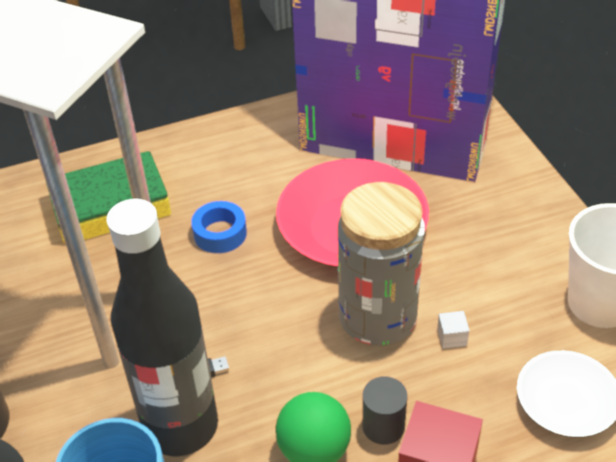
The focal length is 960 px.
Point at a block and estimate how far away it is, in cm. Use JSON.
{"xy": [452, 329], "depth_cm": 78.3}
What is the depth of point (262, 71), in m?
2.35
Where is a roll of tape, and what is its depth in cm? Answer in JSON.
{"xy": [223, 238], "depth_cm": 86.6}
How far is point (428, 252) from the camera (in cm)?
87.1
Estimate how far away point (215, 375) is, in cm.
78.2
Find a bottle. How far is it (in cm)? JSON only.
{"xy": [160, 336], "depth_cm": 63.2}
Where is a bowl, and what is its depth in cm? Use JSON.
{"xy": [568, 393], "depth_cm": 75.7}
